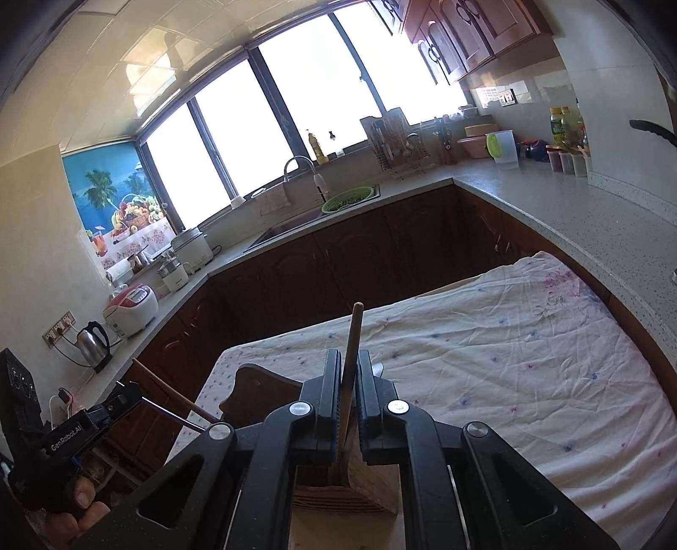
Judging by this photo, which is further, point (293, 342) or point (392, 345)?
point (293, 342)

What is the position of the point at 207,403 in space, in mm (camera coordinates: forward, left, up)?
(453, 282, -234)

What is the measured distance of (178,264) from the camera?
1415 millimetres

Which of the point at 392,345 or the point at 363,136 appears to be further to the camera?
the point at 363,136

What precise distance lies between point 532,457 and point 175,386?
131.1cm

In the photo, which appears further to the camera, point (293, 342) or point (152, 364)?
point (152, 364)

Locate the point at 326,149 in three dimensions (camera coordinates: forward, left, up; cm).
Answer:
(157.0, 12.0, 94.8)

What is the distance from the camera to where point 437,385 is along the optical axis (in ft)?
1.00

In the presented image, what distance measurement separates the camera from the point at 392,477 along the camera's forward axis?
0.664 feet

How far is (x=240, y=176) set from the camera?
6.015 feet

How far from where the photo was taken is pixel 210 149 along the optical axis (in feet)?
5.58

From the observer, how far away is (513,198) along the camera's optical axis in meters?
0.56

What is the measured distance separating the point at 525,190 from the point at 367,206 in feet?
2.32

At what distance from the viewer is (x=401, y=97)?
141.2 centimetres

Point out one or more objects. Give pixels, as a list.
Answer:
- wooden stick [354, 334]

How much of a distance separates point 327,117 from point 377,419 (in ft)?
6.36

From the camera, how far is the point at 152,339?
3.100ft

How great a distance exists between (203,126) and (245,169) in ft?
1.90
